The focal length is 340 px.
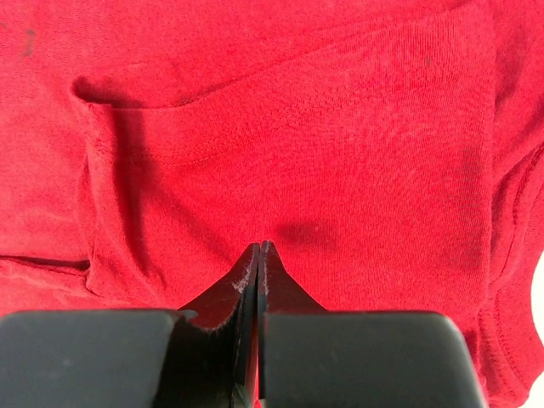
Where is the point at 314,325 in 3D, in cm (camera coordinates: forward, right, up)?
(3.3, 0.4, -1.2)

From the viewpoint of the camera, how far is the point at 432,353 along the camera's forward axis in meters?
0.03

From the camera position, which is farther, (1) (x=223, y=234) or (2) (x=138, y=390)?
(1) (x=223, y=234)

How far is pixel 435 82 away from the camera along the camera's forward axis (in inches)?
4.95

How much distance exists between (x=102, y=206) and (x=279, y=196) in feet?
0.26

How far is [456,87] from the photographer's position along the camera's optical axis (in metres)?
0.13

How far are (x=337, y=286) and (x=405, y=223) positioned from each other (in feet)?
0.14

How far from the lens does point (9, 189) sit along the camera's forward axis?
174mm

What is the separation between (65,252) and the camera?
6.97 inches

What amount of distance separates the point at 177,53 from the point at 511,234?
15.9 cm

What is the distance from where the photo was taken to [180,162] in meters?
0.14

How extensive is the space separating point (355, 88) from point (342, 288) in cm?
9.0

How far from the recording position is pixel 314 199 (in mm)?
148

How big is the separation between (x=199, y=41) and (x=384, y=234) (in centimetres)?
11.3

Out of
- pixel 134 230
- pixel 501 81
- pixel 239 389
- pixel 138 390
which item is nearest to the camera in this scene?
pixel 138 390

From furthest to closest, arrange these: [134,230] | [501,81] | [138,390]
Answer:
[134,230] → [501,81] → [138,390]

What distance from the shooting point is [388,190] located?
0.14m

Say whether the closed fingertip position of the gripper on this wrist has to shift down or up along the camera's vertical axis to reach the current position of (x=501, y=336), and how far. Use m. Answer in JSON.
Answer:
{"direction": "down", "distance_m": 0.044}

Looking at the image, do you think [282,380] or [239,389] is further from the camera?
[239,389]

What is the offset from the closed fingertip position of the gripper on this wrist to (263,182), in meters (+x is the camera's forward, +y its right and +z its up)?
(-0.007, 0.001, 0.029)

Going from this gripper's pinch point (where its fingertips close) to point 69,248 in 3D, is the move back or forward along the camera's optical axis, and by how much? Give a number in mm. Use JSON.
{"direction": "forward", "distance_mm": 27}

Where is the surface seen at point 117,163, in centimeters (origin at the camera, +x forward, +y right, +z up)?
(14.3, -6.7, 1.8)

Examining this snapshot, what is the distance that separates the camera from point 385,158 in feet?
0.46

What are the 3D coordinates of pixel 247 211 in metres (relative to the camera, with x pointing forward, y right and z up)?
(0.149, -0.011, -0.002)

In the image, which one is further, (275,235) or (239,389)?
(275,235)

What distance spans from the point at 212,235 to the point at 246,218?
1.8 cm

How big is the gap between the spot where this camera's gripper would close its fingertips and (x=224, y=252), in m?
0.02
